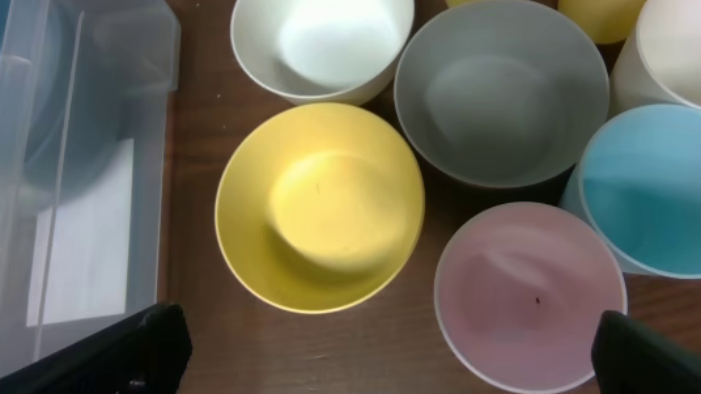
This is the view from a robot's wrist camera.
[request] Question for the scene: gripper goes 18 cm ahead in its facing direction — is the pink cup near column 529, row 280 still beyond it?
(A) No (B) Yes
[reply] A
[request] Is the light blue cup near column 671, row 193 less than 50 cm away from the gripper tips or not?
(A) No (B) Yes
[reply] B
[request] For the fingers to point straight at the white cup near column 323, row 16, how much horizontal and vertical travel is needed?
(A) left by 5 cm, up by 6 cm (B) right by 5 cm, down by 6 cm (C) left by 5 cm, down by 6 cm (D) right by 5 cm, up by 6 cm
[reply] A
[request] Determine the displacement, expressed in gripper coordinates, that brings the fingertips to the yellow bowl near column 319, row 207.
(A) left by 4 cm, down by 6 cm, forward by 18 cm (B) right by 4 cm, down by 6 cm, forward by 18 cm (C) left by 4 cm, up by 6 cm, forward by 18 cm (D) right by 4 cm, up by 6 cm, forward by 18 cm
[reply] A
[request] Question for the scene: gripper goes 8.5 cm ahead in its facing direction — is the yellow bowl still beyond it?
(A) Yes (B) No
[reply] A
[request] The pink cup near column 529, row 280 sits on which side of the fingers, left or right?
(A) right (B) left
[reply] A
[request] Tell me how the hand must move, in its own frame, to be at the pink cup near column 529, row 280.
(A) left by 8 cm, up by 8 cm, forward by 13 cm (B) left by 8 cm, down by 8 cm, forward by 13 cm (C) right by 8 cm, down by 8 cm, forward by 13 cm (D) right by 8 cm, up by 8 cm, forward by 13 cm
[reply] C
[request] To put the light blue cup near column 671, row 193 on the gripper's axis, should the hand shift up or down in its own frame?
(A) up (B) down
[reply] B
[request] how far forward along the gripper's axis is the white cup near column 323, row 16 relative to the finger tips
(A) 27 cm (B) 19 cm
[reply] A
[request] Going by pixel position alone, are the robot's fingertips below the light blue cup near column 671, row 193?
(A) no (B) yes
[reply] B
